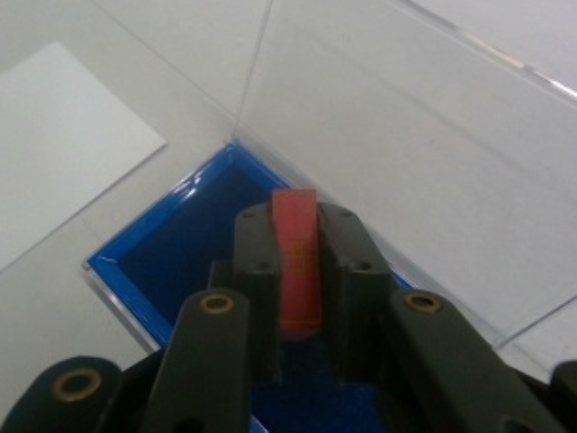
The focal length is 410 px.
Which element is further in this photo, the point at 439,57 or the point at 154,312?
the point at 439,57

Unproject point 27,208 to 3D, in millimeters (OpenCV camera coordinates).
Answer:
(-123, -4, 184)

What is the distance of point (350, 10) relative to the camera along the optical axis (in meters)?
0.26

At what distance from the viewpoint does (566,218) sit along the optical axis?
19.8 centimetres

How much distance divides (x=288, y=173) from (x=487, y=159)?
9.8 centimetres

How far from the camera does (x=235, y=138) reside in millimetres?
207

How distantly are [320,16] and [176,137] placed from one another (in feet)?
0.40

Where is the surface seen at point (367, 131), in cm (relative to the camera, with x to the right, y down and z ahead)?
(4.0, -4.4, 21.4)

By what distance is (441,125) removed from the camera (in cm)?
21.8

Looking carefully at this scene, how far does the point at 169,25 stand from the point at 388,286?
0.23 metres

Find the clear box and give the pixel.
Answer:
(441, 150)

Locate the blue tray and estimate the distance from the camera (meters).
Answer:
(169,244), 0.164 meters

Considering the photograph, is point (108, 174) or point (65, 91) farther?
point (65, 91)

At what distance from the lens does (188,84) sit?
22.3 centimetres

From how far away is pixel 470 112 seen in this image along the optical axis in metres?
0.22

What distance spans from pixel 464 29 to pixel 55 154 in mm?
243

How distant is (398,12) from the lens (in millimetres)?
255

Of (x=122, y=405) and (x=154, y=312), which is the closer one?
(x=122, y=405)

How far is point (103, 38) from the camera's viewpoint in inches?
9.27

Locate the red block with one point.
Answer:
[296,259]
